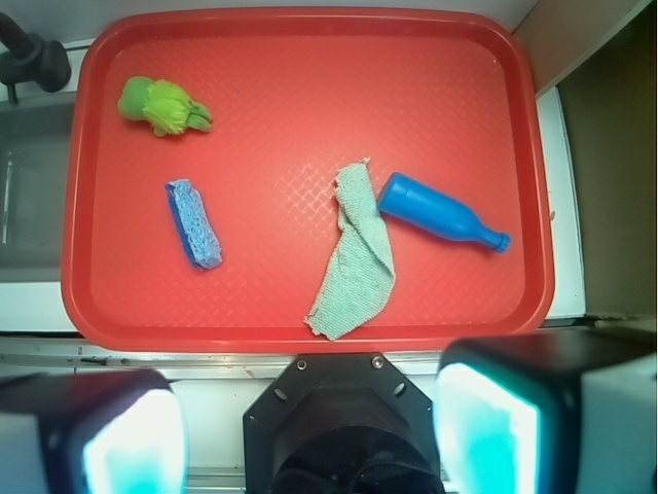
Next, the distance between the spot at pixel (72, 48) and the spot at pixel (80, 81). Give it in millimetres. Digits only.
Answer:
57
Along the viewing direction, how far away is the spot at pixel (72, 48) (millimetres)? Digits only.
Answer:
302
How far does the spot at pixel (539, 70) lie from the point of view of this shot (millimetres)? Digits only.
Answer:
287
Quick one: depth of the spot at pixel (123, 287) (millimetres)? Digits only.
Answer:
279
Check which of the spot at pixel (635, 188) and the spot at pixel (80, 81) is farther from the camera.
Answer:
spot at pixel (80, 81)
